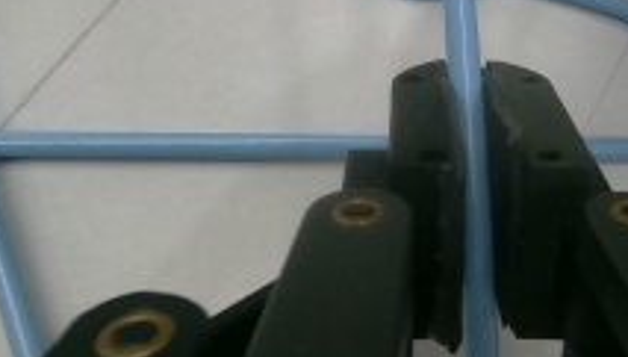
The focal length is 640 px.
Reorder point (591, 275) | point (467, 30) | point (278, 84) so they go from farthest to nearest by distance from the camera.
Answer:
point (278, 84) > point (467, 30) > point (591, 275)

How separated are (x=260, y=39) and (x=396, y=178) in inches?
2.15

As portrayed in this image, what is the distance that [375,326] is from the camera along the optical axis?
0.197ft

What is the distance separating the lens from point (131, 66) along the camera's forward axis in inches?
4.93

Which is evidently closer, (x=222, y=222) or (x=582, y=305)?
(x=582, y=305)

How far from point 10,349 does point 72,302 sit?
0.037ft

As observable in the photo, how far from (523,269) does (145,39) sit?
0.084m

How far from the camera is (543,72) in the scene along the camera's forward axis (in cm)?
12.4

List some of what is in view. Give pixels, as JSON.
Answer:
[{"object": "thin light-blue wire hanger", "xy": [240, 143]}]

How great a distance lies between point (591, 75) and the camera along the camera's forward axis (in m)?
0.123

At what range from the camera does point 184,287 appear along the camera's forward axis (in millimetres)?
112

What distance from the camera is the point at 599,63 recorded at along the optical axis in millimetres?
124

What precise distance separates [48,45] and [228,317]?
8.0 centimetres

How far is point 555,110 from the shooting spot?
0.090 m

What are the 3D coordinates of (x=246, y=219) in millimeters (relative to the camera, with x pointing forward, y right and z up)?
(116, -11, -7)

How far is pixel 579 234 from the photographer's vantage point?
77 mm

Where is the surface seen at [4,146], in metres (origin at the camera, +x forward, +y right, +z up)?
(0.119, -0.052, 0.006)

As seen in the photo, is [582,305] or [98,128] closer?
[582,305]
